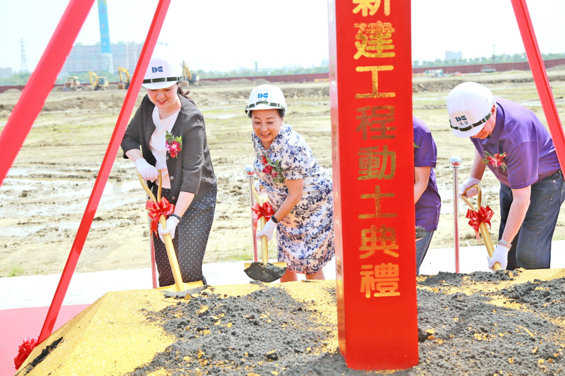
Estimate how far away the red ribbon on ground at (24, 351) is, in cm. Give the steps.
Edges: (36, 339), (14, 367)
Physical span ≈ 17.9 cm
Apparent span = √((36 − 14)² + (367 − 339)²) = 36 px
Focal length ≈ 510 px
Distance from the camera = focal length × physical span / apparent span = 510 × 17.9 / 36 = 253.6 cm
